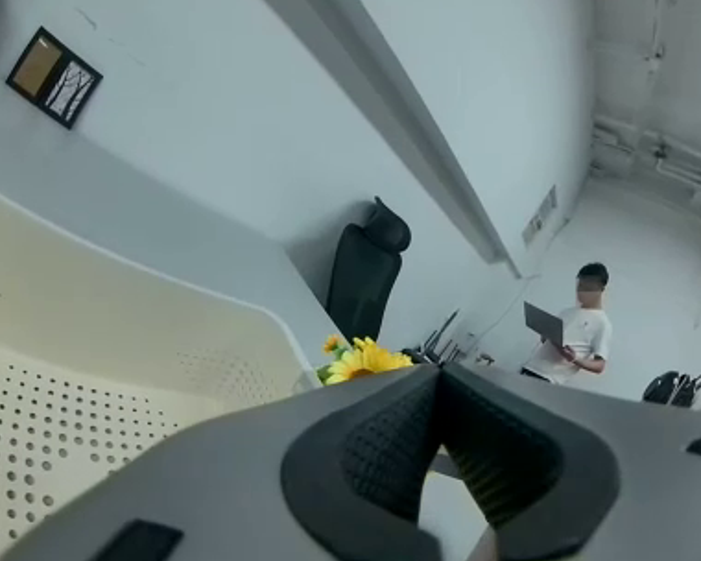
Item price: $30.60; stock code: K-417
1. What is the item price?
$30.60
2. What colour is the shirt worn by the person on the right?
The shirt is white.
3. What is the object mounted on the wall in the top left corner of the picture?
It is a framed picture.
4. What is the distance between the camera and point (559, 292) in mm? Answer in JSON.
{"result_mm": 2240}
5. What is the depth value of point (301, 238) in mm? Answer in JSON.
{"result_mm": 1110}
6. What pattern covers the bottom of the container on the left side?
It is covered with rows of small round holes.
7. I'm checking: the standing person at pixel (593, 333) further than 560 mm from the camera? Answer in JSON.
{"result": true}
8. If I'm looking through this camera, how far away is point (349, 246) in mm? Answer in JSON.
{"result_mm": 1013}
